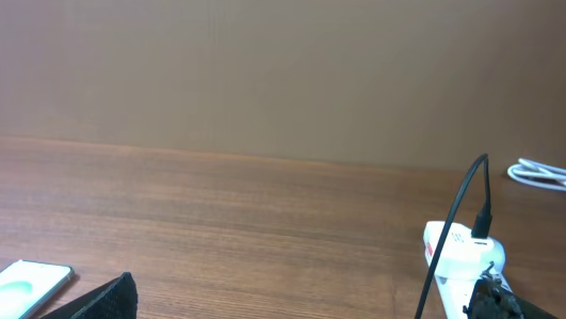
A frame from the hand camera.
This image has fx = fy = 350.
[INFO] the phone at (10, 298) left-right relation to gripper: left
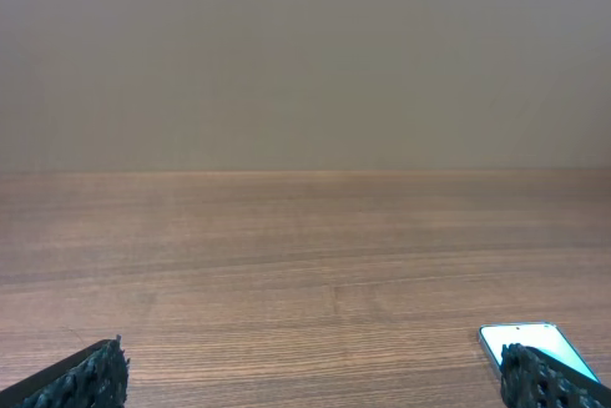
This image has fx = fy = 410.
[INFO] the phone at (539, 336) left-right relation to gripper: right
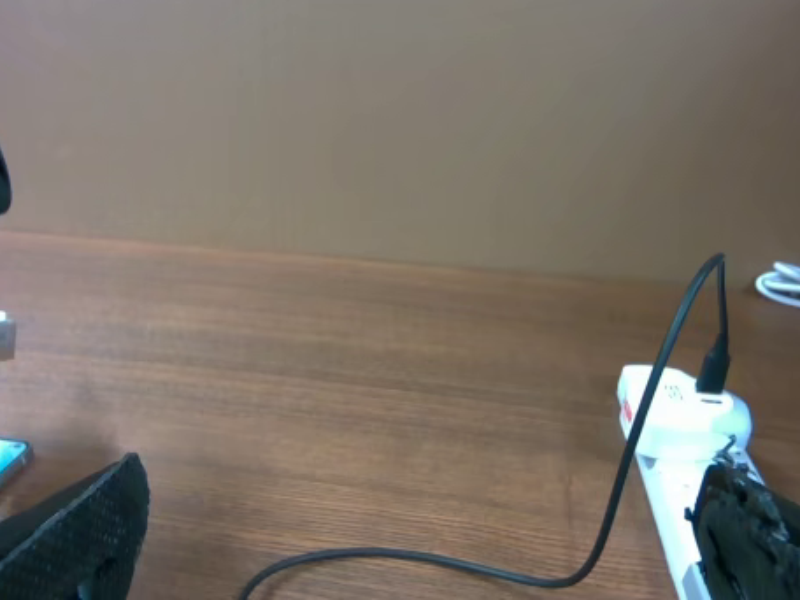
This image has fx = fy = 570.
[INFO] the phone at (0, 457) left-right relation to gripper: left
